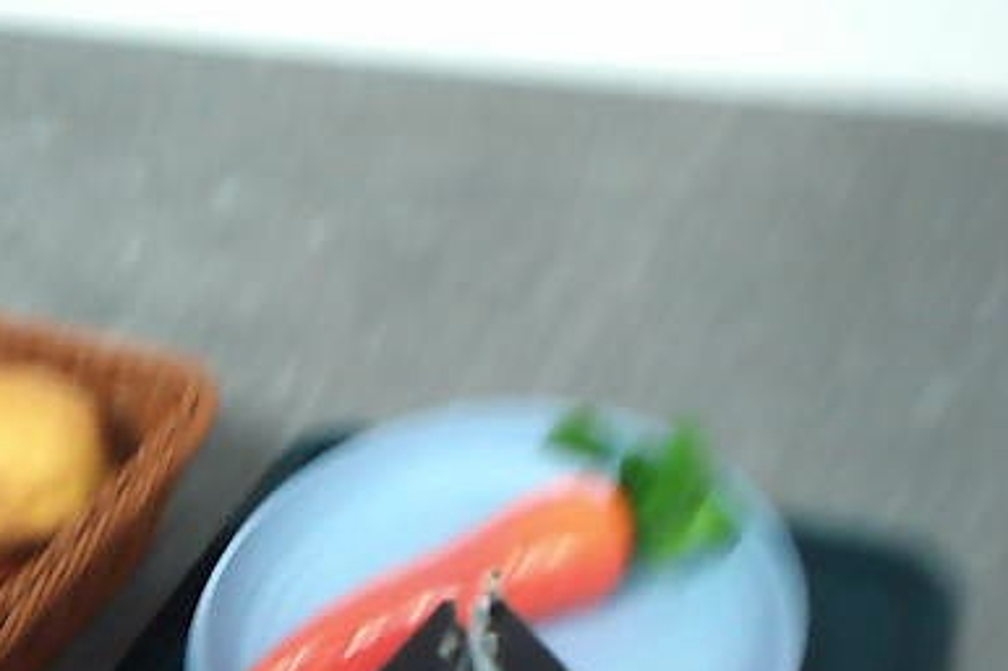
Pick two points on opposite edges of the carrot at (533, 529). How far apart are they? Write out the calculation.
Real span ≈ 16.0 cm
Edge pixels: (277, 645), (705, 452)
Span in the image = √((705 − 277)² + (645 − 452)²) = 470 px
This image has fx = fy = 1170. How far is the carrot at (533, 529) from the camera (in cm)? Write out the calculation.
Distance from the camera = focal length × real span ÷ span in the image = 1170 × 16.0 ÷ 470 = 39.8 cm
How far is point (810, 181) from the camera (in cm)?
63.6
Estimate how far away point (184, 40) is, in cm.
87.2
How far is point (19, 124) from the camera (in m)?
0.791
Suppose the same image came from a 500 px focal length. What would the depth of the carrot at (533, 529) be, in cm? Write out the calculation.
Distance from the camera = focal length × real span ÷ span in the image = 500 × 16.0 ÷ 470 = 17.0 cm
